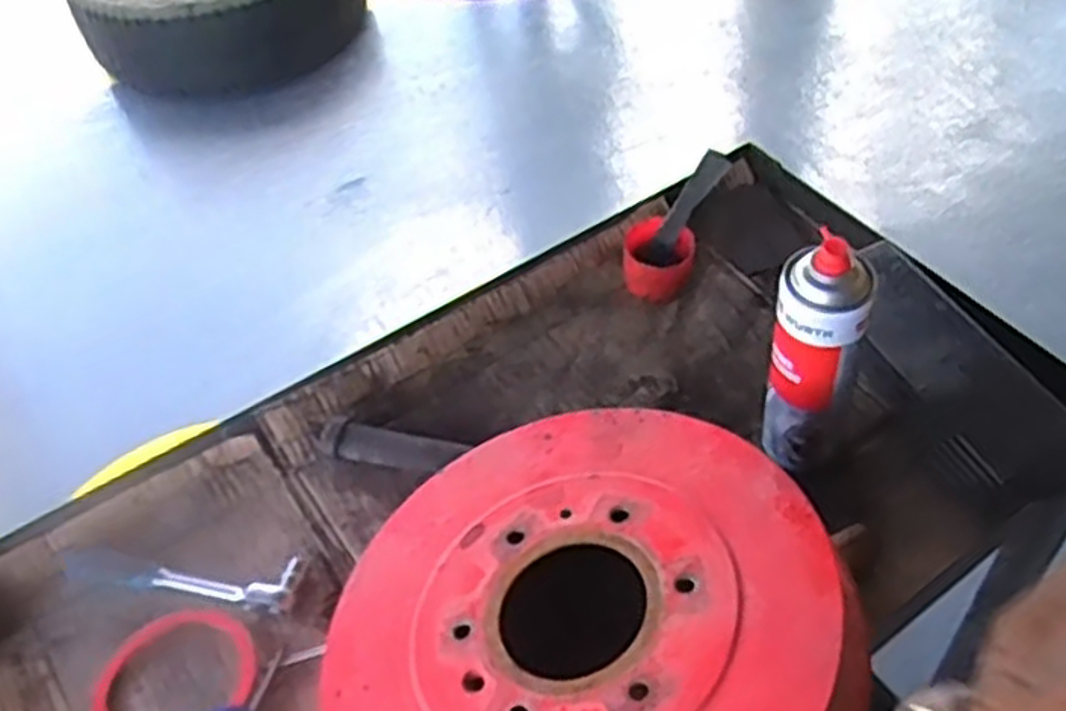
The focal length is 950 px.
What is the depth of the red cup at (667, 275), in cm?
89.7
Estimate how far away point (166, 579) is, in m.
0.703
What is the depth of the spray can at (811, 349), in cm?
70.5
